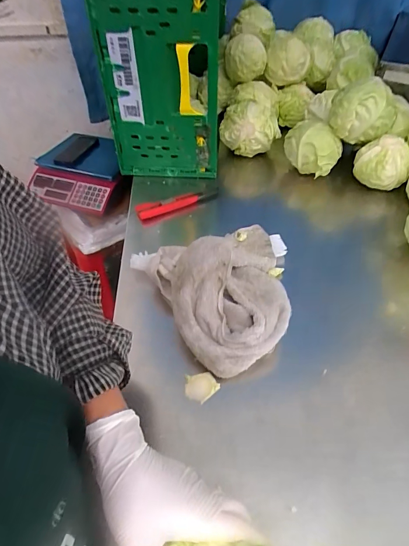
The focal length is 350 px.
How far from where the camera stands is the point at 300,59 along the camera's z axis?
847mm

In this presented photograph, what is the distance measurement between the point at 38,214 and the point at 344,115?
0.62 meters

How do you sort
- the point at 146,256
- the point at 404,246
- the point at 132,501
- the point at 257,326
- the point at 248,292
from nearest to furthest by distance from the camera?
the point at 132,501
the point at 257,326
the point at 248,292
the point at 146,256
the point at 404,246

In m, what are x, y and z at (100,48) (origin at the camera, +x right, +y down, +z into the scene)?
(-0.177, -0.381, 0.605)

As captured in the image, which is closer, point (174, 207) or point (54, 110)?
point (174, 207)

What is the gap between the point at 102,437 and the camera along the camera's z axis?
0.924ft

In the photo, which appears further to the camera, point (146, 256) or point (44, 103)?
point (44, 103)

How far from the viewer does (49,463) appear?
0.668 ft

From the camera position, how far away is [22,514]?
18.0cm

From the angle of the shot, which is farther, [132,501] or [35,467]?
[132,501]

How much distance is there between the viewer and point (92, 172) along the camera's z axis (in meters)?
1.08

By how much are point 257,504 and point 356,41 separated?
134.0 centimetres

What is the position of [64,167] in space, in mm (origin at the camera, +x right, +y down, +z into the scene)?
(-431, -325, 1091)

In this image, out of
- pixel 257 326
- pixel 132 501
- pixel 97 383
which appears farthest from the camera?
pixel 257 326

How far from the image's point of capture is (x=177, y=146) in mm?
733

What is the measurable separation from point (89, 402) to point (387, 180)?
0.67m

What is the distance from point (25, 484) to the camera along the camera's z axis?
0.606ft

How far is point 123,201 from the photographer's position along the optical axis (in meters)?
1.10

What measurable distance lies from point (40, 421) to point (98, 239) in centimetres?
96.0

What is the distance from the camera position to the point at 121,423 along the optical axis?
294mm

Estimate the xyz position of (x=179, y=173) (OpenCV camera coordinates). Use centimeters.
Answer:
(-5.4, -21.9, 78.3)

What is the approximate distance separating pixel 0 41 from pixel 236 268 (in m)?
1.16

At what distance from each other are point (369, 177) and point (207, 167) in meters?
0.33
